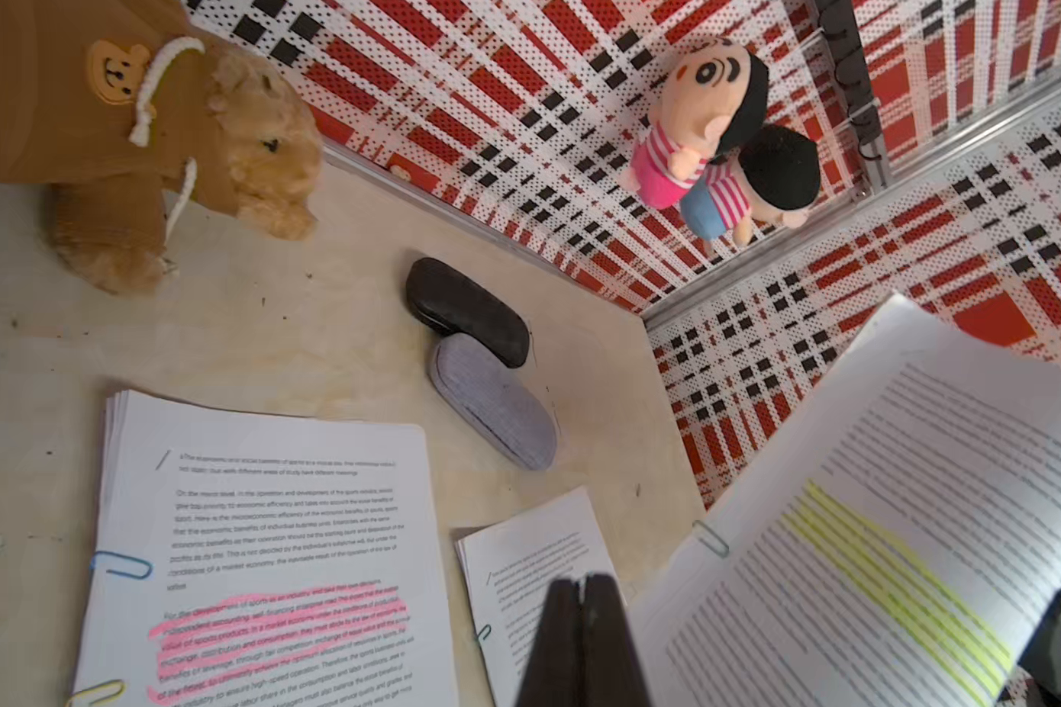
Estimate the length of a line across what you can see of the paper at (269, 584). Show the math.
Actual size: about 20.5 cm
Edges: (91, 584), (443, 584)
Size in pixels = 443 - 91 = 352 px
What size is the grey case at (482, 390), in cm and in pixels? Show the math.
Actual size: about 16.0 cm
Edges: (437, 344), (552, 460)
Size in pixels = sqrt((552 - 437)^2 + (460 - 344)^2) = 163 px
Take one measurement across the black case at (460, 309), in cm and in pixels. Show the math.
Actual size: about 15.3 cm
Edges: (408, 276), (528, 352)
Size in pixels = sqrt((528 - 408)^2 + (352 - 276)^2) = 142 px
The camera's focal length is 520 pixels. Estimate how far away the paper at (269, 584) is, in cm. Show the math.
Depth = focal length * actual size / size in pixels = 520 * 20.5 / 352 = 30.3 cm
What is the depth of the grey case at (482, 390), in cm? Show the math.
Depth = focal length * actual size / size in pixels = 520 * 16.0 / 163 = 51.0 cm
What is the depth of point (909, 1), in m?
0.565
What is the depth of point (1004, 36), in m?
0.645
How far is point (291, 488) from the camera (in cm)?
33.6
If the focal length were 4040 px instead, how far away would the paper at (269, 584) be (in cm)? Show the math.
Depth = focal length * actual size / size in pixels = 4040 * 20.5 / 352 = 235.3 cm
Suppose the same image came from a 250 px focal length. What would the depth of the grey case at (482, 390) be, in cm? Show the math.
Depth = focal length * actual size / size in pixels = 250 * 16.0 / 163 = 24.5 cm
